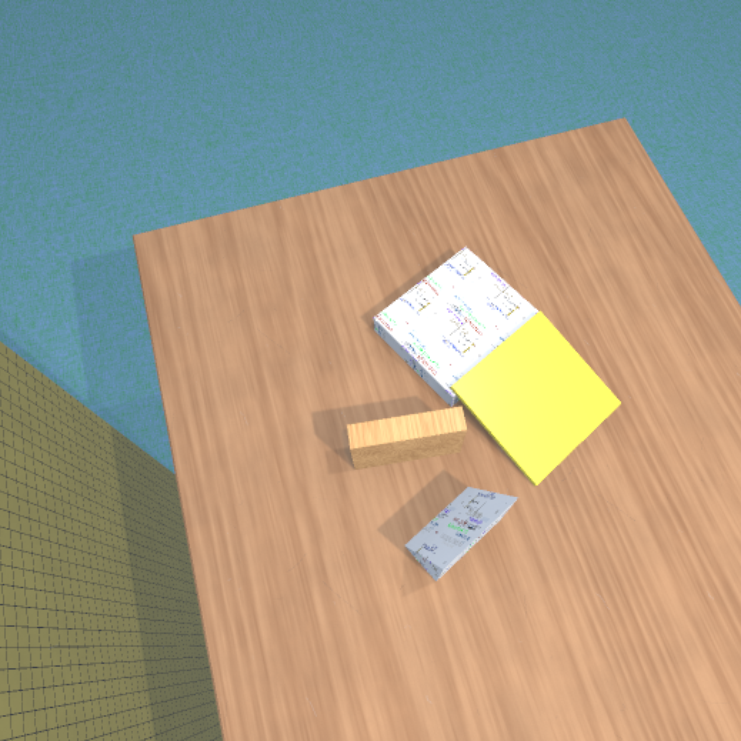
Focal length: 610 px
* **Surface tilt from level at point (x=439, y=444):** 90°
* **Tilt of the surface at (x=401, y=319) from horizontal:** 0°
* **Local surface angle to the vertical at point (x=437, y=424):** 90°
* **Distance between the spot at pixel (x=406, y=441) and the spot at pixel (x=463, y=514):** 7.3 cm
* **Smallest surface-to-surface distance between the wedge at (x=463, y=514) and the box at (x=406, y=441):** 3.1 cm
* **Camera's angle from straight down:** 25°
